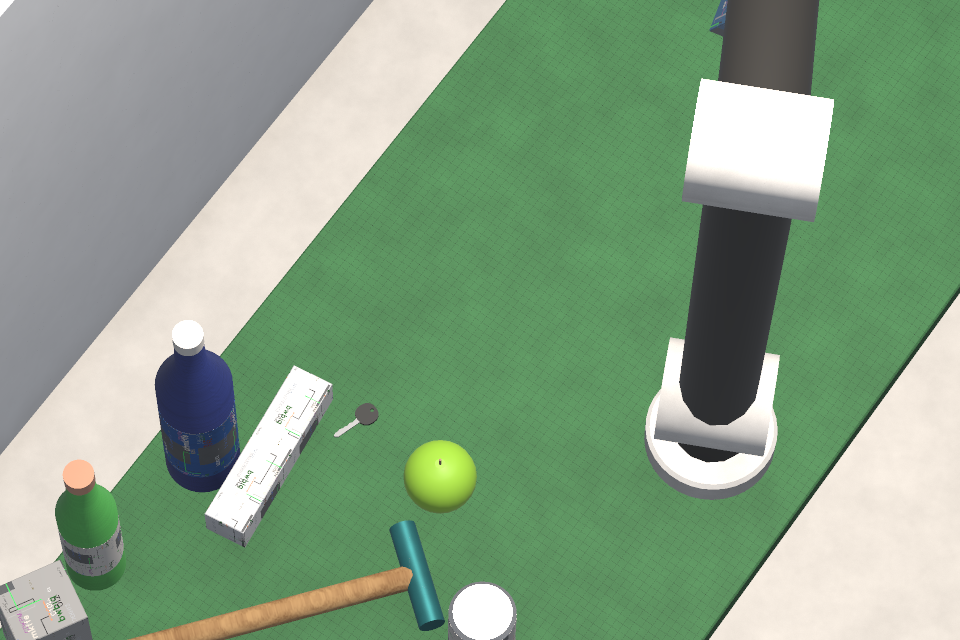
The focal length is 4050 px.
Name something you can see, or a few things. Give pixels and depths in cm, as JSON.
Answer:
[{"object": "hammer", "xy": [330, 597], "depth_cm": 402.0}, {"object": "key", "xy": [361, 418], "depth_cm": 412.5}]

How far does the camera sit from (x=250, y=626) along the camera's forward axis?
13.157 feet

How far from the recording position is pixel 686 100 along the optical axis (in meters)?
4.287

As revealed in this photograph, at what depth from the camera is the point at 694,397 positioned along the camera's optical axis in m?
3.924

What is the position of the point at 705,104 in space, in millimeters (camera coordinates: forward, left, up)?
(3294, -183, 175)

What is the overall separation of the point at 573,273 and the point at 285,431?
356 mm

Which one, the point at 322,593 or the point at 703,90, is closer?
the point at 703,90

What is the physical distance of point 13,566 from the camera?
15.438 ft

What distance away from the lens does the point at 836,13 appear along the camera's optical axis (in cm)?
433.3

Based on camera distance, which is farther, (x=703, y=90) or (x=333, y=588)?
(x=333, y=588)

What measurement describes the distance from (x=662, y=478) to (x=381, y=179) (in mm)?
446

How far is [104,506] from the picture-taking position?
3.908 metres

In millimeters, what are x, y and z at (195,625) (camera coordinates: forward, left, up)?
(4006, 281, -302)

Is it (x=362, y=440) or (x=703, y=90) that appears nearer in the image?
(x=703, y=90)

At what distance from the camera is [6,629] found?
12.959 ft

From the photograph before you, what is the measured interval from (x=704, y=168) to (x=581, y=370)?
0.884 meters

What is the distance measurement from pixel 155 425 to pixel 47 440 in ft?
0.420

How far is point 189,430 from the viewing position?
394.8 cm
